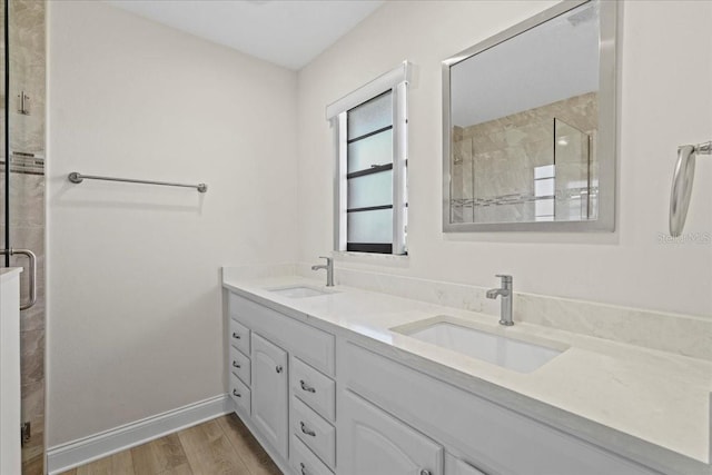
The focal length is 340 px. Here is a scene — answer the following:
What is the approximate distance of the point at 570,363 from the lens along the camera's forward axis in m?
0.88

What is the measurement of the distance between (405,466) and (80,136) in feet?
6.93

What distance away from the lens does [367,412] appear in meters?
1.10

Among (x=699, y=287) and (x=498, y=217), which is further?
(x=498, y=217)

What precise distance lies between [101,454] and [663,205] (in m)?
2.67

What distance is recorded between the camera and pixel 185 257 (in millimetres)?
2096

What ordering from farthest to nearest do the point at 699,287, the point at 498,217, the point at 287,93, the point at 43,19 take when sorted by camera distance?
the point at 287,93, the point at 43,19, the point at 498,217, the point at 699,287

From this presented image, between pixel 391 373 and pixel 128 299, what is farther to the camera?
pixel 128 299

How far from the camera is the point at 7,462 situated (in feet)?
3.34

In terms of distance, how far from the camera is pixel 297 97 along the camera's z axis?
259 centimetres

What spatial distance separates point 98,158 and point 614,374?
2350mm

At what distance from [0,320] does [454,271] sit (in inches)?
59.0

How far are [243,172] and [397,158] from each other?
113 cm

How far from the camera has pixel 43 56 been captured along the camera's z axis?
1646 millimetres

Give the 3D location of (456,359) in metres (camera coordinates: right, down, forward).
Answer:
(0.26, 0.31, 0.87)

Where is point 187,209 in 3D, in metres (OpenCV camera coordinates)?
(-1.03, -0.17, 2.10)

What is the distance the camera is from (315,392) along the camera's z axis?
4.45 feet

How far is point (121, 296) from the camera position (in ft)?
6.21

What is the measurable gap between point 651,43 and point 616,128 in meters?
0.24

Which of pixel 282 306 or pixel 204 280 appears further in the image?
pixel 204 280

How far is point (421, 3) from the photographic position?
5.27 feet

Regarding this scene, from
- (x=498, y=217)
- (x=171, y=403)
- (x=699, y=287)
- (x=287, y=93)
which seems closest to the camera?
(x=699, y=287)

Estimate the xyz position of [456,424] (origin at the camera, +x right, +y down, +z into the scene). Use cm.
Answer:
(25, 46, 83)
